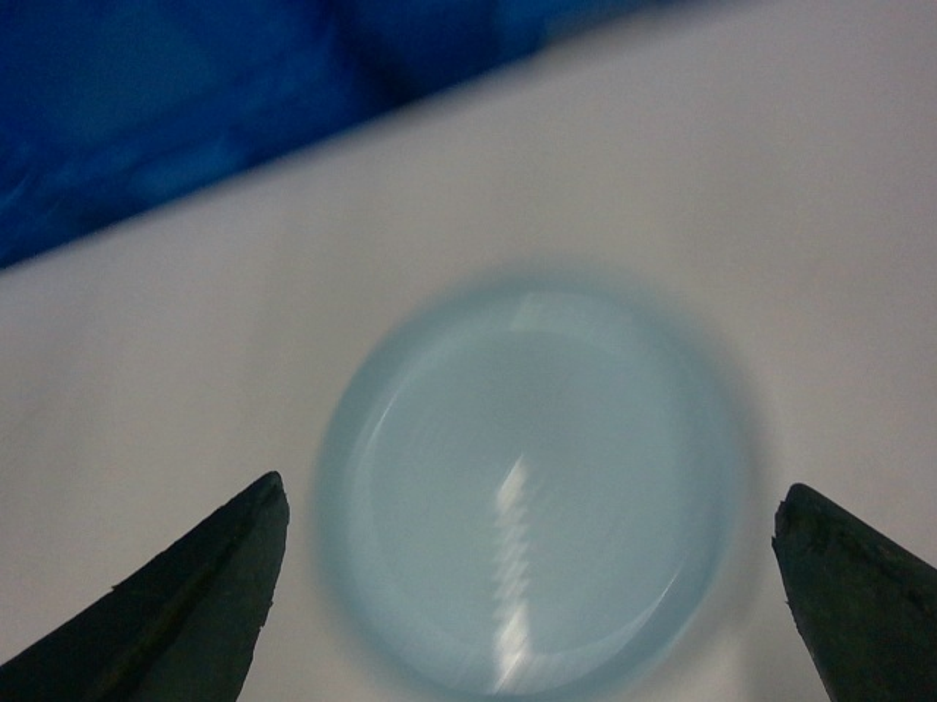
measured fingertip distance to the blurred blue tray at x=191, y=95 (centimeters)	43.8
